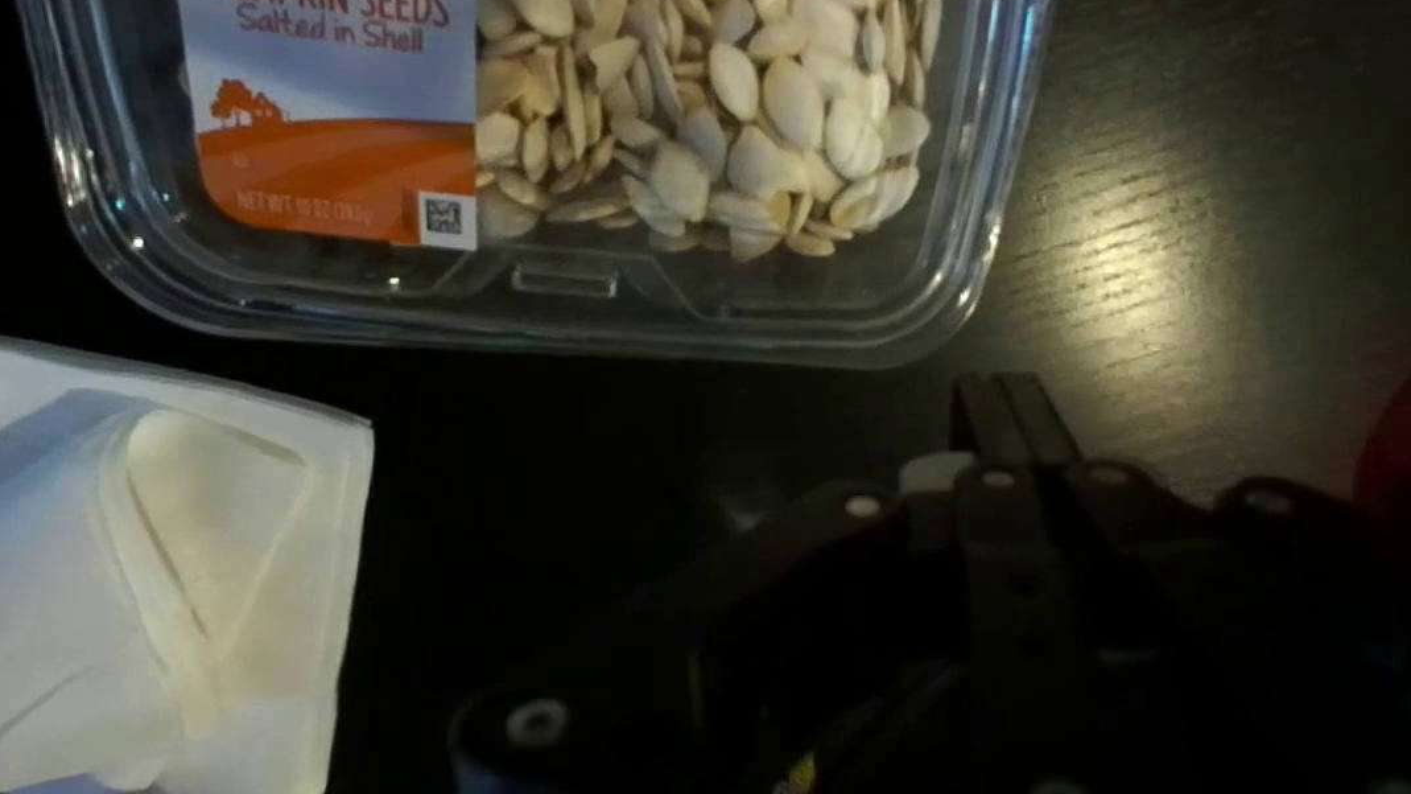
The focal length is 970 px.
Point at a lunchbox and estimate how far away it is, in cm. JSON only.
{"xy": [717, 56], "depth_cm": 20.6}
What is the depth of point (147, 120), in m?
0.186
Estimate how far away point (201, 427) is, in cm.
27.5
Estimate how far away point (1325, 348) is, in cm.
31.7
